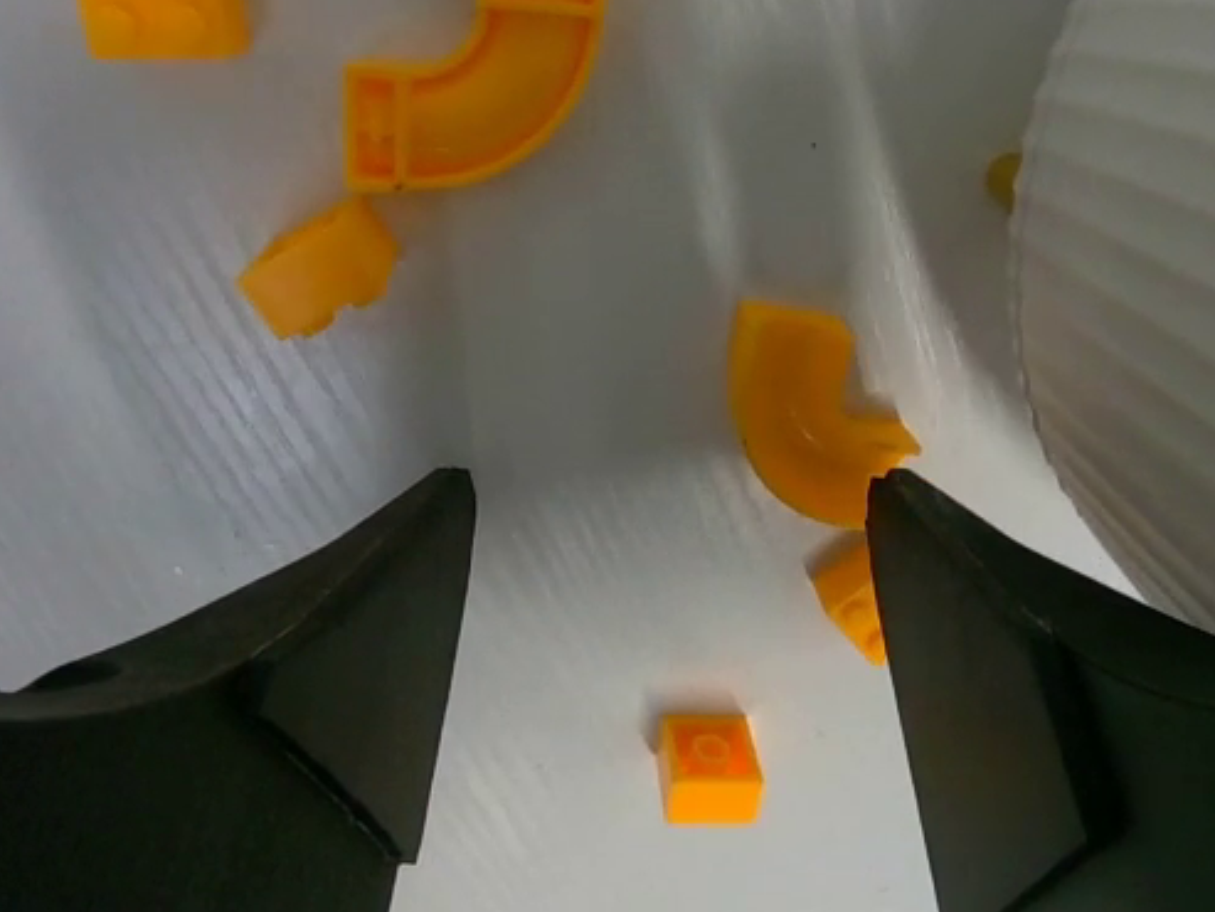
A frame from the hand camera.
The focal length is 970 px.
What would you say the width of the small orange brick near 708,770 is? Reply in plain English.

Roughly 0.7 inches.

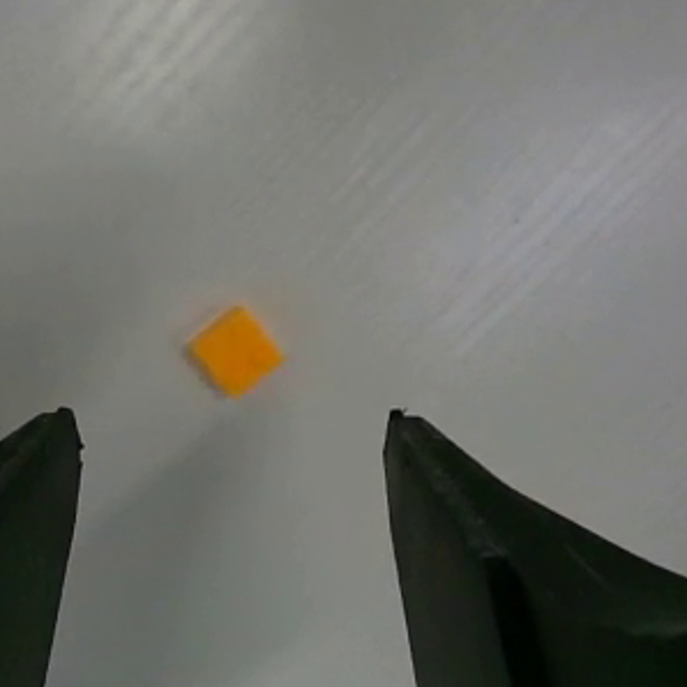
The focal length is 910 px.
What would you say the width of the small block near 238,353 is? Reply in plain English.

Roughly 0.7 inches.

